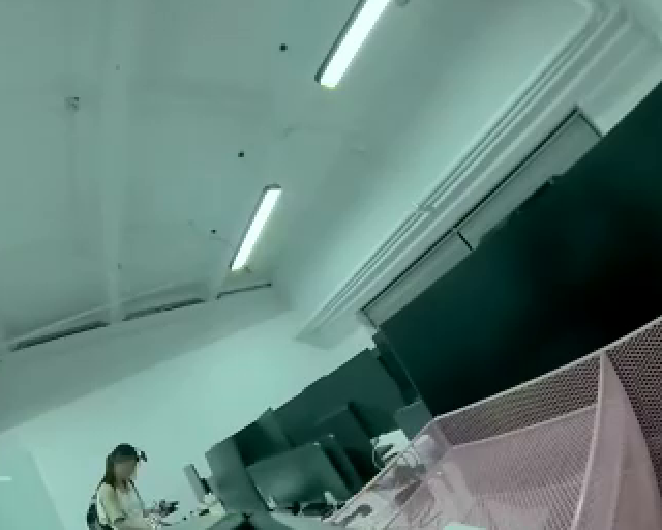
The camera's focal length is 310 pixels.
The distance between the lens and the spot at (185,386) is 294.2cm.
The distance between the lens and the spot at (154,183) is 243.5cm.
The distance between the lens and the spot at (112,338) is 285.8cm.
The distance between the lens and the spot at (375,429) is 104.8cm.
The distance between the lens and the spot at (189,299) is 372.2cm.
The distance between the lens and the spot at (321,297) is 408.8cm.
